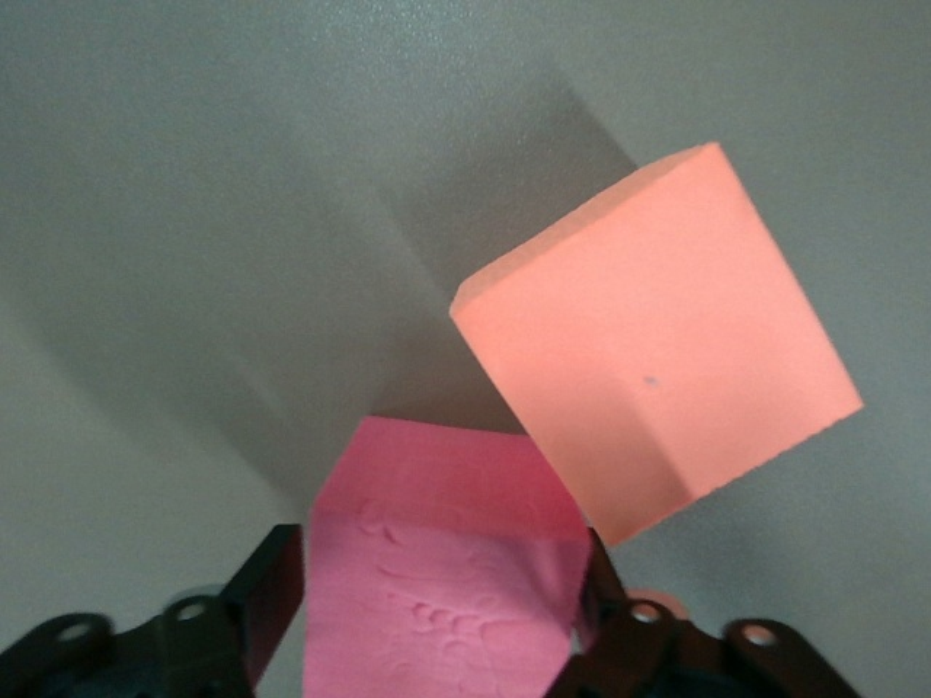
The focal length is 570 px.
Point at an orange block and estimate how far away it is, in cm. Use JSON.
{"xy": [648, 335], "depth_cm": 10.9}
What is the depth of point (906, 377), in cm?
17.0
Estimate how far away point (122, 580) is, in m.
0.20
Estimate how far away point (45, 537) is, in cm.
19.3
